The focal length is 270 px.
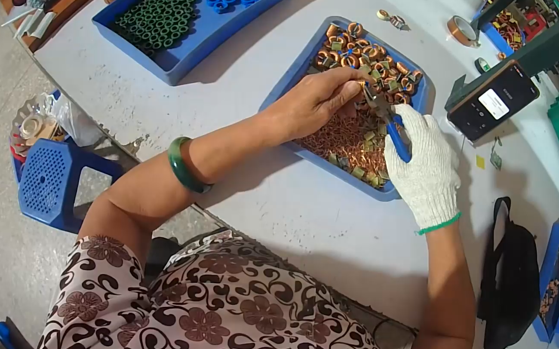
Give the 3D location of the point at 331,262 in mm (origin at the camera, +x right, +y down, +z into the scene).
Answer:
(66, 114, 326)

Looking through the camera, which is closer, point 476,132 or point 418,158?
point 418,158

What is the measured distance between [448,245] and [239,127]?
280mm

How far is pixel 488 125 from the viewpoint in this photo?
34.3 cm

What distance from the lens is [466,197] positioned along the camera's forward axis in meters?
0.40

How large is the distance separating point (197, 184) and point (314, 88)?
0.527 ft

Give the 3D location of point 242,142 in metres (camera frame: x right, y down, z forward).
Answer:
(-0.039, -0.033, 0.274)

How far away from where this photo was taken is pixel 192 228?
3.342 ft

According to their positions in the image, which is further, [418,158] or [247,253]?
[247,253]

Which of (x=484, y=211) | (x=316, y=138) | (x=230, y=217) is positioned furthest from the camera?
(x=484, y=211)

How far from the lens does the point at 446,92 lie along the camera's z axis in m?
0.54

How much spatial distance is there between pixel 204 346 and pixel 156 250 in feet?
1.47

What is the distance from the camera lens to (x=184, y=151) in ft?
0.89

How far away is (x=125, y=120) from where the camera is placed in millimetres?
321

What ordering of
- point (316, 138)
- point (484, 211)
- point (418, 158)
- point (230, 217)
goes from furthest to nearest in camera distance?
point (484, 211)
point (316, 138)
point (230, 217)
point (418, 158)

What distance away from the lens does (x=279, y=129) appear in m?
0.27

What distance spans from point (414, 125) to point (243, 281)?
25.7 cm

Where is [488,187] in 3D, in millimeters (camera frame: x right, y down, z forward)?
(421, 22, 414)

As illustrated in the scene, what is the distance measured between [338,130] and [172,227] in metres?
0.88

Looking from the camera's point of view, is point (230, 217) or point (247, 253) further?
point (247, 253)

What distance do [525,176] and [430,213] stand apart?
487 mm

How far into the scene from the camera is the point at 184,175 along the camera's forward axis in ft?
0.87

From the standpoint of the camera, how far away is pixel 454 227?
262mm
